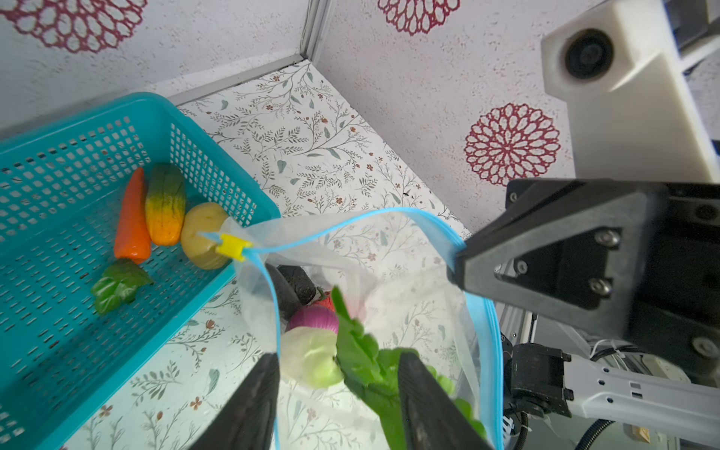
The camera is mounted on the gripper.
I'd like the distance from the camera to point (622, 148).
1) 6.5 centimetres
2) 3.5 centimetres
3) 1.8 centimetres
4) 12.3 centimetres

4

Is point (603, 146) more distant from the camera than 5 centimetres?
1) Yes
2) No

1

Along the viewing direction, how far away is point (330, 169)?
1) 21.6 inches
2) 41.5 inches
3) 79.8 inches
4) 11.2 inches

1

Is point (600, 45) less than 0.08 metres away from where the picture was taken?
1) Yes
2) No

2

